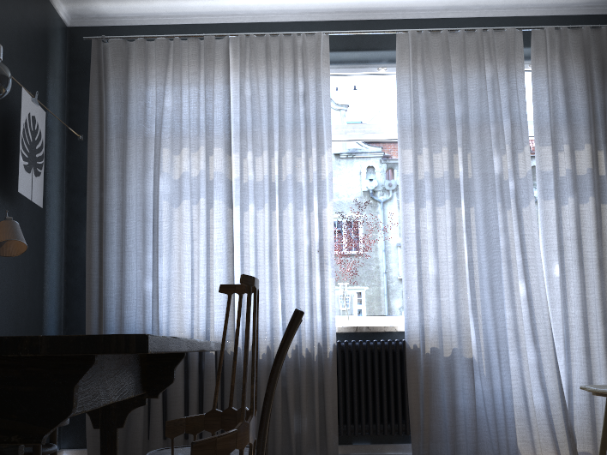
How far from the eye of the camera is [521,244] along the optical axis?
16.0ft

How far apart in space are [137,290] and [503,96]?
8.89 feet

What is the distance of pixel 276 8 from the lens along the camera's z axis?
5234 millimetres

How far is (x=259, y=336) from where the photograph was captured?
4.75m

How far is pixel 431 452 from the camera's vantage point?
4.71 m

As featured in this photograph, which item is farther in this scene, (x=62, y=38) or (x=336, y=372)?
(x=62, y=38)

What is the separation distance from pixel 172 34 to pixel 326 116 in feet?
4.07

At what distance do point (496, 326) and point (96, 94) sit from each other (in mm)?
2985

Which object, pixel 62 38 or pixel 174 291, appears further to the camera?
pixel 62 38

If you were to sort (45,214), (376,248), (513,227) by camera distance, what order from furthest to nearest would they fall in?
(376,248), (513,227), (45,214)

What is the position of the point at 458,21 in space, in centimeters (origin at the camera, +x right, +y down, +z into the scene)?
(106, -142, 534)

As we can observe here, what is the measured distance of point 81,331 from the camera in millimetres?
4936

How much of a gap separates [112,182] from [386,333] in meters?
2.05

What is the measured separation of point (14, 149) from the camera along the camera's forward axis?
13.5 ft

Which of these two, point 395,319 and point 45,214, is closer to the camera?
point 45,214

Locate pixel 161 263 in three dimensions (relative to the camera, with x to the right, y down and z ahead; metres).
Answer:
(-0.92, 0.23, 4.88)

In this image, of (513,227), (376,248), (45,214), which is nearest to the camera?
(45,214)

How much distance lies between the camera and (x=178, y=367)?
4738mm

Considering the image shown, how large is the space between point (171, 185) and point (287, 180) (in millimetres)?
761

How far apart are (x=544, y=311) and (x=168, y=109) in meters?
2.76

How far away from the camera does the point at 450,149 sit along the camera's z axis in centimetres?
498

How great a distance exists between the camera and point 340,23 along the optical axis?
5319 millimetres

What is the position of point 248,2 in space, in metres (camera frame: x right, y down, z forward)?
(-0.37, -1.50, 5.11)
